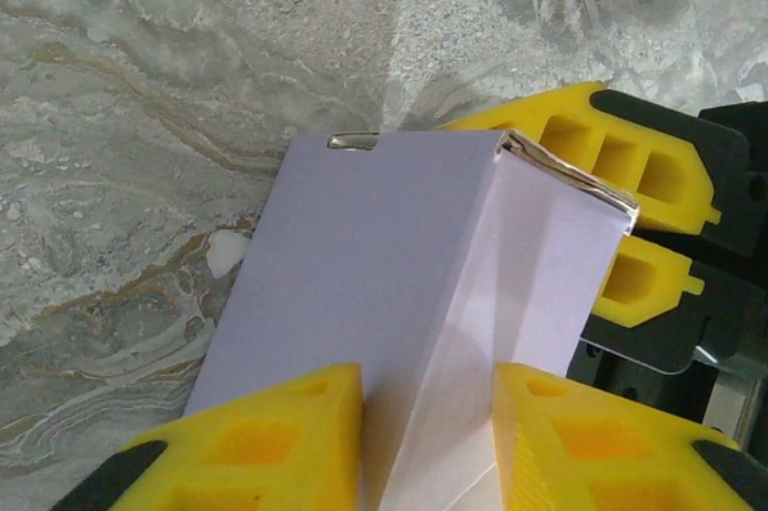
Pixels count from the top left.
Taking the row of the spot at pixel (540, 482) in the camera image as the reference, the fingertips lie above it.
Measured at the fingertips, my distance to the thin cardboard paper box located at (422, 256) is 25 millimetres.
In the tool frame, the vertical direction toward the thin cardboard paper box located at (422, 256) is up.
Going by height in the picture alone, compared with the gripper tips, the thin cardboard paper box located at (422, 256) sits higher.
